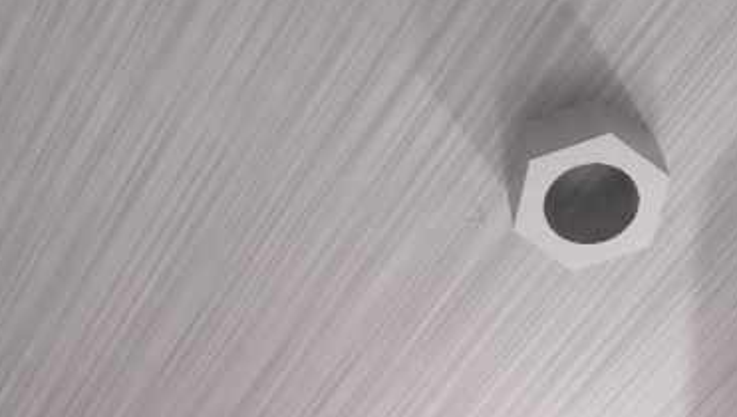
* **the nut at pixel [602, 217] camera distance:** 19 cm
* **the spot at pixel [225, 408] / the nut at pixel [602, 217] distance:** 7 cm
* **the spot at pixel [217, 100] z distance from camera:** 18 cm
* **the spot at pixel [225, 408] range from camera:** 21 cm
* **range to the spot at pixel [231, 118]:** 18 cm
